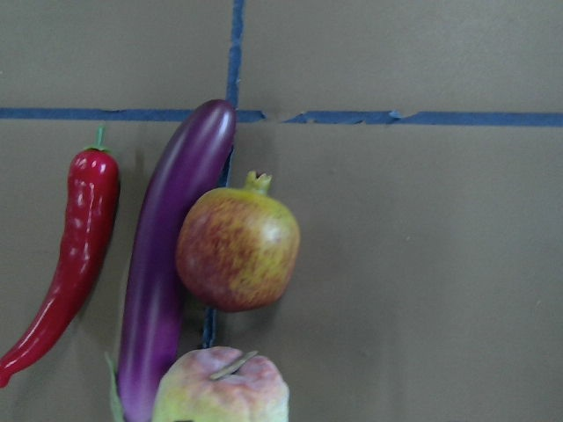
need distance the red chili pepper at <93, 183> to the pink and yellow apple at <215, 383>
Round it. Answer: 6 inches
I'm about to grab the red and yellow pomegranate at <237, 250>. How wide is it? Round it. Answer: 3 inches
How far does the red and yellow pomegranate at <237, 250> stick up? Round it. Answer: 3 inches
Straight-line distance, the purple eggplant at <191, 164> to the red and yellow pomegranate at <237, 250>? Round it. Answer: 3 inches
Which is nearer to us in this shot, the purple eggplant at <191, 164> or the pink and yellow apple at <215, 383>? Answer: the pink and yellow apple
